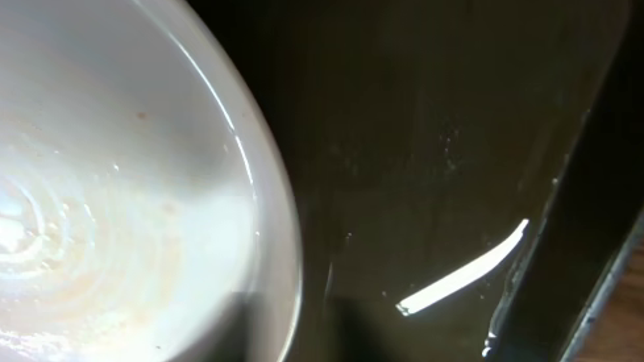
i need the depth for the surface at (23,345) Answer: About 5.7 inches.
please estimate depth for the surface at (33,295) Answer: About 5.3 inches.
what is distance of the surface at (148,144) to the camera Answer: About 4.4 inches.
What's the difference between how far the surface at (167,287) is and how far the surface at (343,144) is from the camera? Answer: About 0.8 inches.
In this picture, how far from the camera is the surface at (511,173)? Answer: About 4.6 inches.
Is the camera more than 7 inches away from the surface at (339,242)? Answer yes or no. Answer: No.
